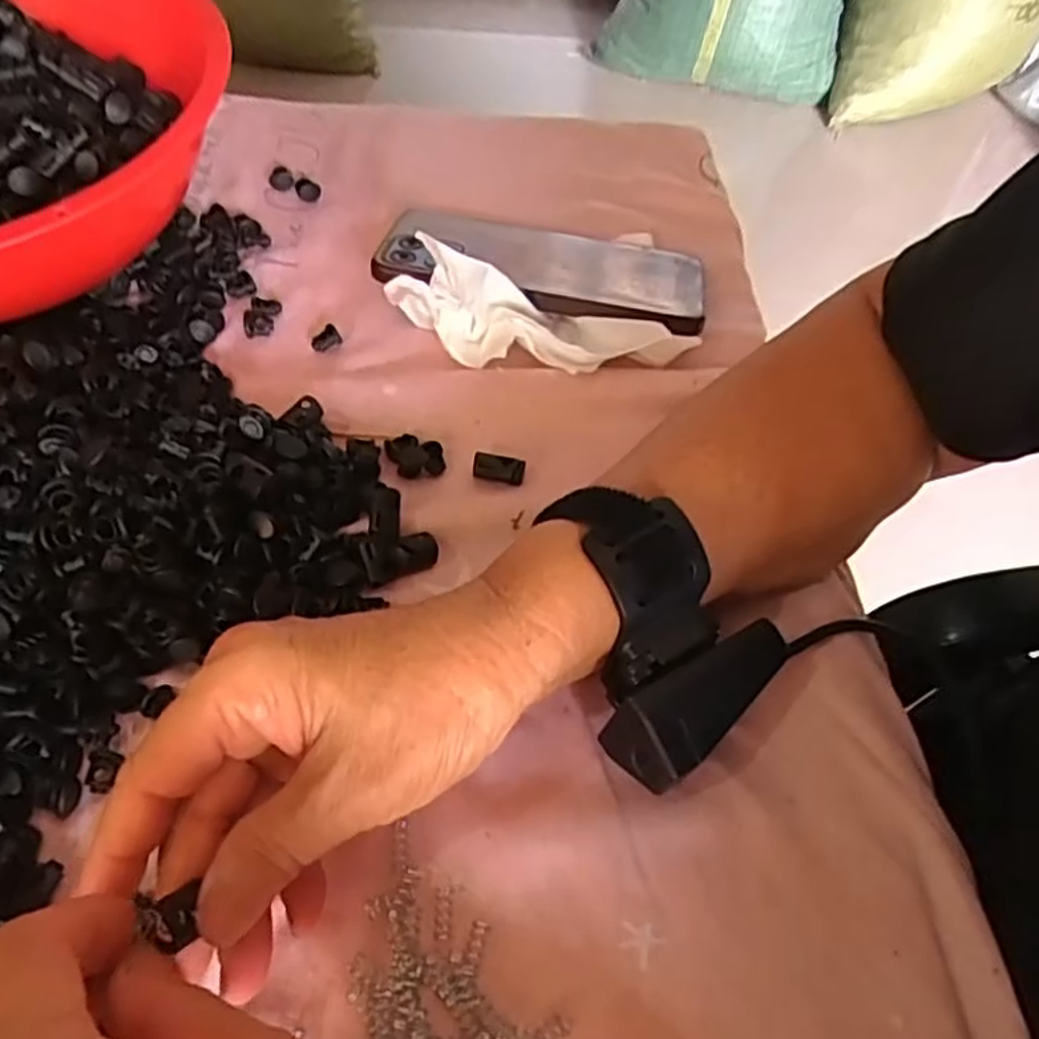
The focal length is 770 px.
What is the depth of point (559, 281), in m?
0.381
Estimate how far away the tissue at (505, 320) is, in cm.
35.0
